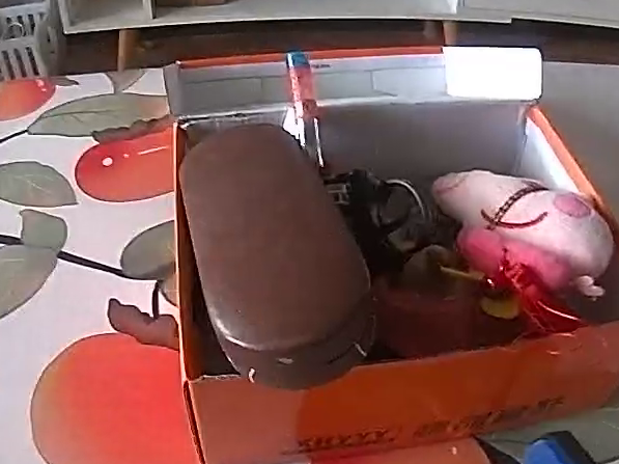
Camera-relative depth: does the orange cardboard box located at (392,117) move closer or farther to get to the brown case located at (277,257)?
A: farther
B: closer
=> B
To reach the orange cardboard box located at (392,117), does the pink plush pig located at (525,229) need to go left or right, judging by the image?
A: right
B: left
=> B
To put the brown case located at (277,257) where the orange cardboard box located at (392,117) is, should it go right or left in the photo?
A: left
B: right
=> B
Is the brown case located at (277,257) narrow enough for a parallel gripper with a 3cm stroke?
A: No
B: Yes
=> A
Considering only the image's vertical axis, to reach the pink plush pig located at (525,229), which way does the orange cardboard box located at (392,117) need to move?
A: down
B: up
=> A
